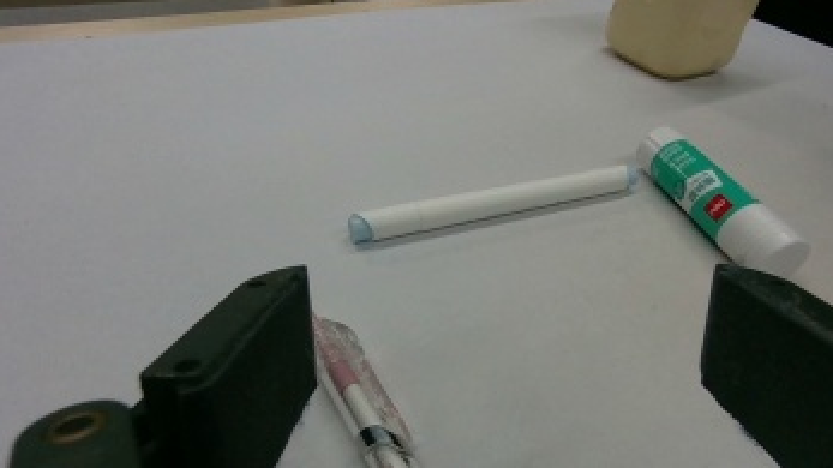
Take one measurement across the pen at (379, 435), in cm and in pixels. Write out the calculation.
Real size ≈ 1.3 cm
Edge pixels: (362, 445), (402, 423)
Apparent size = sqrt((402 - 362)^2 + (445 - 423)^2) = 46 px
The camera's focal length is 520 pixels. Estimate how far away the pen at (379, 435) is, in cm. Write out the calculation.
Depth = focal length * real size / apparent size = 520 * 1.3 / 46 = 14.7 cm
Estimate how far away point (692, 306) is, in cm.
20.9
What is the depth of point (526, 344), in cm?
18.5
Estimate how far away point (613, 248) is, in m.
0.23
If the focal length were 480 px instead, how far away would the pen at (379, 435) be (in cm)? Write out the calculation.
Depth = focal length * real size / apparent size = 480 * 1.3 / 46 = 13.6 cm
